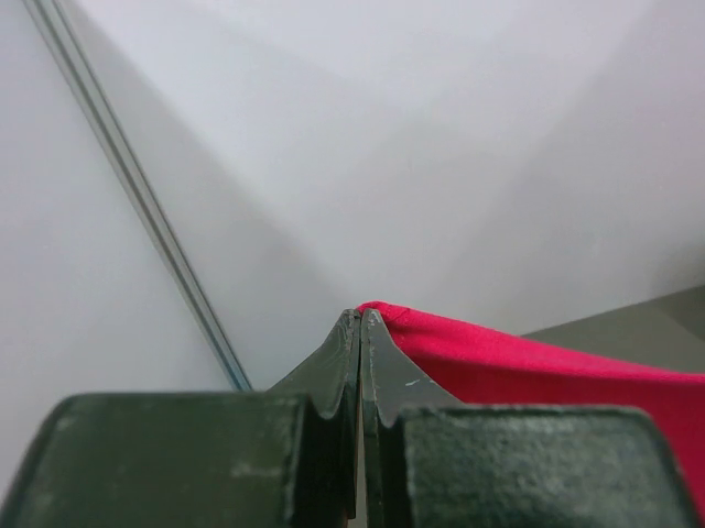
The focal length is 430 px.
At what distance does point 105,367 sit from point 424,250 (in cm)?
55.0

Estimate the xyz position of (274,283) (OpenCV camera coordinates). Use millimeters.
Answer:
(-158, 35, 819)

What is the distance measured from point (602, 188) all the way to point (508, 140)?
0.219 metres

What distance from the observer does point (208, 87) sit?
2.145ft

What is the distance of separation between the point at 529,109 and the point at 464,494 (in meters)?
0.795

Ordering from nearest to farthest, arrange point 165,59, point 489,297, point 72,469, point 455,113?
point 72,469
point 165,59
point 455,113
point 489,297

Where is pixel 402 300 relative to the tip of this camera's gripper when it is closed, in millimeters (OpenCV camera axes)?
(88, 53, 717)

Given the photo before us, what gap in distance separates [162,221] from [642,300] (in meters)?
0.988

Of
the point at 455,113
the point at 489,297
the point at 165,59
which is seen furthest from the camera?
the point at 489,297

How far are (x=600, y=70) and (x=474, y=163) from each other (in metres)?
0.249

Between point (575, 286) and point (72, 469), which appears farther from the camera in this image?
point (575, 286)

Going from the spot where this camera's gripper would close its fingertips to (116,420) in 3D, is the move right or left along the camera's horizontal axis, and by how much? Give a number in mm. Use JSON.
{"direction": "left", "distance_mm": 20}

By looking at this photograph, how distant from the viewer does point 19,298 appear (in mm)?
432

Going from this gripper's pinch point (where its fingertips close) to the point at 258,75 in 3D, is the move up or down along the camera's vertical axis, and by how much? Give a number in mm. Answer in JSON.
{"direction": "up", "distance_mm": 309}

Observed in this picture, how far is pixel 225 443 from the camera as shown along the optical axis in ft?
0.105

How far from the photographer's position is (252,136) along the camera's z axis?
694 mm

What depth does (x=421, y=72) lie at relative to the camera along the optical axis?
0.676m

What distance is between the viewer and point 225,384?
85.6 cm

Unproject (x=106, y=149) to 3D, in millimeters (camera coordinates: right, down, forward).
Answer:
(-387, -178, 655)

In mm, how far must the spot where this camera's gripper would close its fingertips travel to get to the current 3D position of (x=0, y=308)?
433

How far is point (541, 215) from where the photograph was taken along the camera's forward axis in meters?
0.812

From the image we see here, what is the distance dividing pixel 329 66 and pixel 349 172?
0.169 metres

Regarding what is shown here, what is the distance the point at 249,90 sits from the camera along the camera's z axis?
26.07 inches

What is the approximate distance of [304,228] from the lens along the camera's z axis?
2.541 ft

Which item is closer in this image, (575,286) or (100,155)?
(100,155)

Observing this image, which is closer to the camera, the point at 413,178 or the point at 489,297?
the point at 413,178

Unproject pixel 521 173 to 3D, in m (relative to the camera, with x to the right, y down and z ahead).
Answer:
(0.294, -0.165, 0.770)
